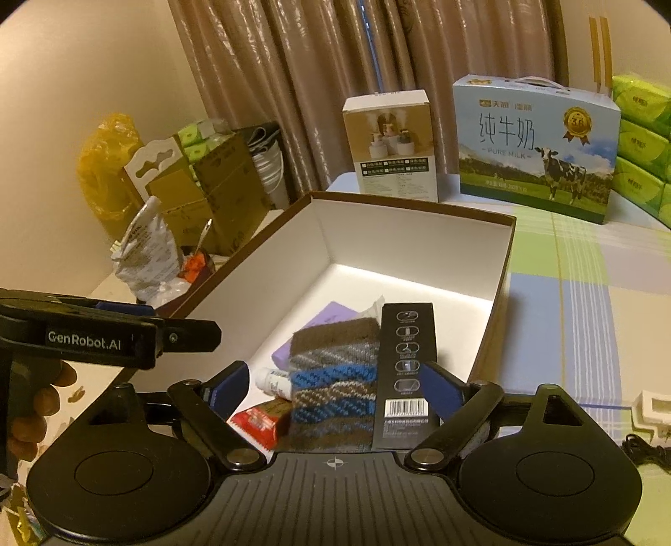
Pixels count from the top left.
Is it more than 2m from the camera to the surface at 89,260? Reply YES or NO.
NO
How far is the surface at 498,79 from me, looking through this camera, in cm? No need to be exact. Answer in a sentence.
The surface at 498,79 lies at roughly 38cm from the camera.
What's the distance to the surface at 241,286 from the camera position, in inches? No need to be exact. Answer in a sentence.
The surface at 241,286 lies at roughly 13in from the camera.
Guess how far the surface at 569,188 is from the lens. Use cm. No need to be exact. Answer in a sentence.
The z-distance from the camera to the surface at 569,188 is 38cm.
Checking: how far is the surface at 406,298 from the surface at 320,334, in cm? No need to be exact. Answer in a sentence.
The Euclidean distance from the surface at 406,298 to the surface at 320,334 measures 14cm.
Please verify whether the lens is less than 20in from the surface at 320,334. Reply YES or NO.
YES
